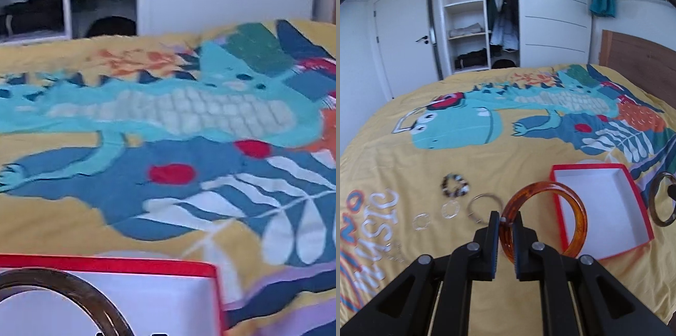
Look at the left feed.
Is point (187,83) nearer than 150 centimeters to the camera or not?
Yes
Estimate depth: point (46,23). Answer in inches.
61.1
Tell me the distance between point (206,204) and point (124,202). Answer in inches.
3.7
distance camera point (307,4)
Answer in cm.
151.3
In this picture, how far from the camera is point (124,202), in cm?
44.6
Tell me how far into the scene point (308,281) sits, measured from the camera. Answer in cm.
33.8
